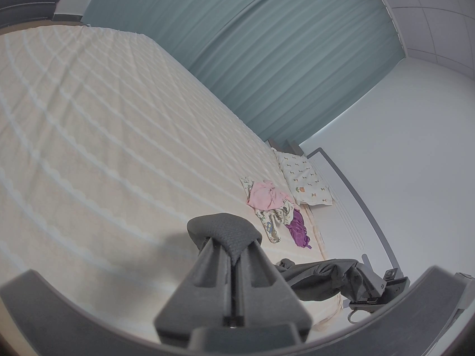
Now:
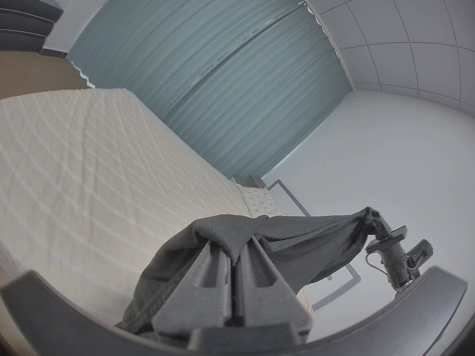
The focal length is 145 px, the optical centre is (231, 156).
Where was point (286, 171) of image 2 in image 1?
[328, 139]
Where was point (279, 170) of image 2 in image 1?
[320, 137]
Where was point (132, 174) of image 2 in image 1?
[133, 109]
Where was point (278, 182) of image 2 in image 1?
[319, 150]
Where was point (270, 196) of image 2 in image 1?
[309, 165]
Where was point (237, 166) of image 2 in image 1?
[274, 126]
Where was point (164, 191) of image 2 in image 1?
[180, 136]
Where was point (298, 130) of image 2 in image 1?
[345, 92]
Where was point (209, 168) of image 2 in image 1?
[241, 125]
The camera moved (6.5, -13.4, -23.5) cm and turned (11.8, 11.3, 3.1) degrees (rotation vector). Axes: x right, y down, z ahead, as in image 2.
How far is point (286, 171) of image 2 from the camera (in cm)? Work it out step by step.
Match in image 1: (328, 139)
Lens distortion: too large to triangulate
Depth by eye ≈ 197.1 cm
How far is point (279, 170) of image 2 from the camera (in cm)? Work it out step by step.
Match in image 1: (320, 137)
Lens distortion: too large to triangulate
Depth by eye ≈ 209.1 cm
